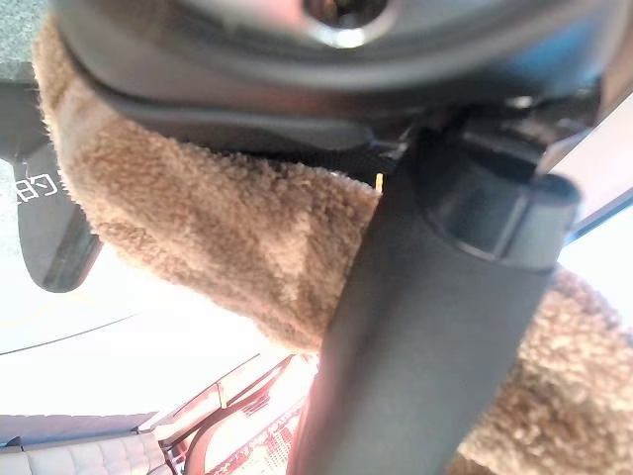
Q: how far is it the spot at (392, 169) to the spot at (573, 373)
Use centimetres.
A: About 5.7 centimetres
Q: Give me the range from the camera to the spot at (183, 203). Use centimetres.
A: About 7.2 centimetres
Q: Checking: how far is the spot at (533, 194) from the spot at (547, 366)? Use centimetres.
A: About 3.9 centimetres
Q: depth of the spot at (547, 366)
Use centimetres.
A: About 6.4 centimetres
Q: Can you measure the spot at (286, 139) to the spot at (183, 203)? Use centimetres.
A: About 3.0 centimetres
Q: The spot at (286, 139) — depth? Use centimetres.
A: About 6.4 centimetres
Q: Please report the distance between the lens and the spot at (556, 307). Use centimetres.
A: About 6.2 centimetres
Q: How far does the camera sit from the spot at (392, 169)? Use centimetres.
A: About 6.8 centimetres
